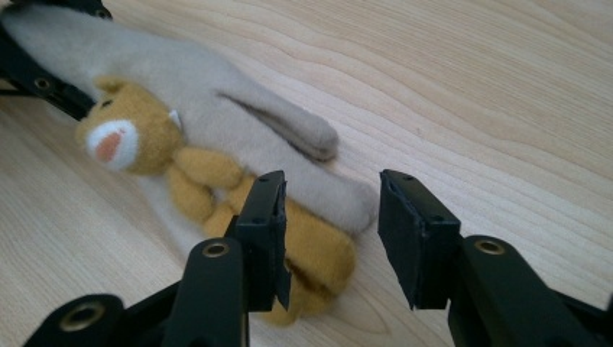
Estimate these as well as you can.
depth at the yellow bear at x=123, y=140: 0.128 m
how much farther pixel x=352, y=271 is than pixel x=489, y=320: 0.091 m
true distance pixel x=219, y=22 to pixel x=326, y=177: 0.155 m
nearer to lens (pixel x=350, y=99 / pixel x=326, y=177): pixel x=326, y=177
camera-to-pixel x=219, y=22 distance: 0.231 m
